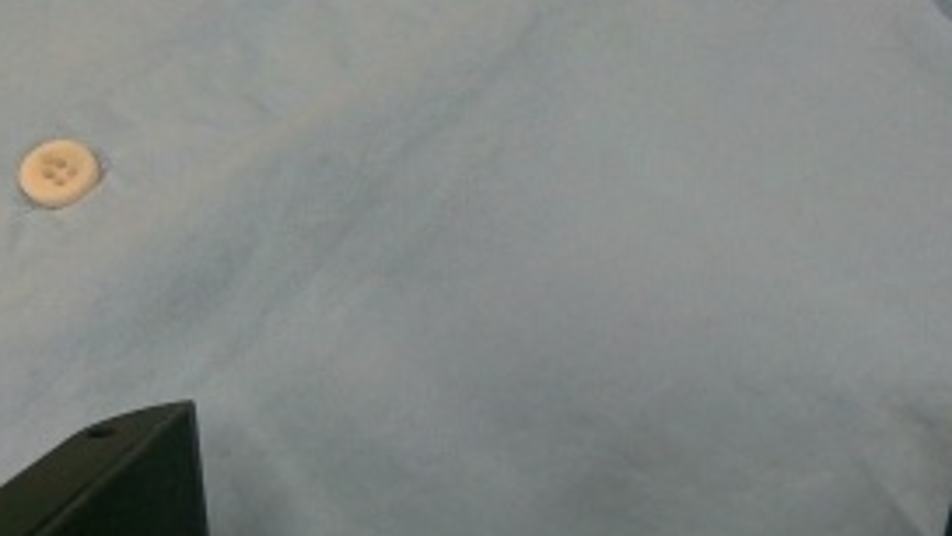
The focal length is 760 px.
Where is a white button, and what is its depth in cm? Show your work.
Pixel: (57, 169)
Endpoints: (19, 175), (99, 175)
Apparent span = 99 - 19 = 80 px
Physical span ≈ 1.3 cm
Distance from the camera = focal length · physical span / apparent span = 760 · 1.3 / 80 = 12.3 cm
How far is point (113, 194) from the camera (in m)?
0.12
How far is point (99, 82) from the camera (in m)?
0.13
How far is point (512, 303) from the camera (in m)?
0.11
